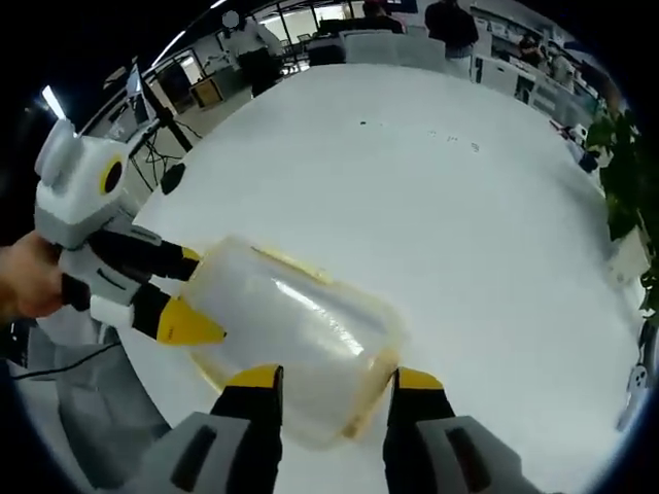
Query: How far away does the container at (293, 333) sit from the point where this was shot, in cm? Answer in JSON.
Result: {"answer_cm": 19.9}
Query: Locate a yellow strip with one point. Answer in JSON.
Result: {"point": [299, 269]}
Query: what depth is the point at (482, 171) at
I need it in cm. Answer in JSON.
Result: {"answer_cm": 25.3}
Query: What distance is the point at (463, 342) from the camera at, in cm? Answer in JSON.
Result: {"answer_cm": 16.9}
